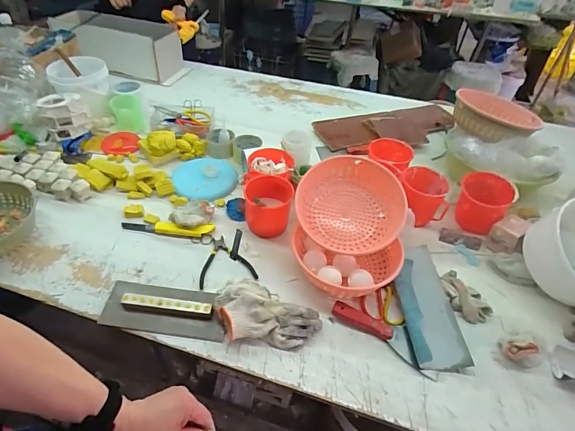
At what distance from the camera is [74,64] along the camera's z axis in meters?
1.222

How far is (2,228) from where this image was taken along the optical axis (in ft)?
2.793

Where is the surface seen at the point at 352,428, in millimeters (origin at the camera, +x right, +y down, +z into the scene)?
(192, 641, 1131)

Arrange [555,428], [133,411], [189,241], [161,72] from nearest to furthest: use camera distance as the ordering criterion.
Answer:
[133,411] → [555,428] → [189,241] → [161,72]

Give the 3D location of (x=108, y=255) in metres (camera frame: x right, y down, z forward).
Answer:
(-0.416, 0.091, 0.826)

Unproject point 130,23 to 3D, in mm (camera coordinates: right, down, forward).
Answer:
(-699, -852, 1558)

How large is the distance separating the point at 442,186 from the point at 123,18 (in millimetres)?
1542

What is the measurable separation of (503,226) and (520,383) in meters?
0.333

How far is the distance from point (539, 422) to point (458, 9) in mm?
2519

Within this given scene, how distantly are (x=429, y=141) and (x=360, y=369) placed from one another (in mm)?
809

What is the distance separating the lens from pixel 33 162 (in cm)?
99.8

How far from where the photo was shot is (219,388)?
1.343 metres

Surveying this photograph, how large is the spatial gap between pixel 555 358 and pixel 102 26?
187.1cm

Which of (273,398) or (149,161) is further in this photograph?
(273,398)

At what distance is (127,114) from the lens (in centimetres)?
119.6

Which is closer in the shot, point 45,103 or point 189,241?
point 189,241

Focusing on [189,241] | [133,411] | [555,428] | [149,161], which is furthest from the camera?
[149,161]

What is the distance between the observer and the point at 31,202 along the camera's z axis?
903 mm

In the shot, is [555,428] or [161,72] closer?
[555,428]

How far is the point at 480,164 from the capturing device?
0.984m

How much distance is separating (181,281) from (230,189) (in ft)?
1.077

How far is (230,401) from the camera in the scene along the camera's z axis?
1.332 metres

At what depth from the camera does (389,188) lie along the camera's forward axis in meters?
0.853
